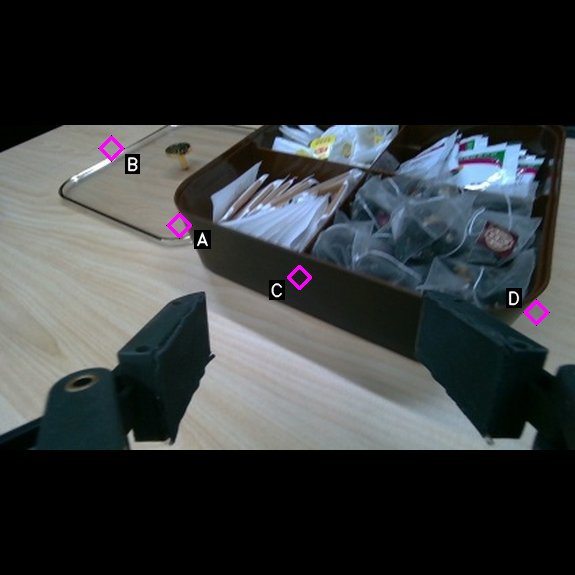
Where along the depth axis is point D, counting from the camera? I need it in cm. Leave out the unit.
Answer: 20.6
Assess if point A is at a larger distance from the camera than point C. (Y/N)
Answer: Y
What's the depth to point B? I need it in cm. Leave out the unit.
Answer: 45.9
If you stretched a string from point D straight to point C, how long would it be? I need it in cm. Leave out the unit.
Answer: 17.0
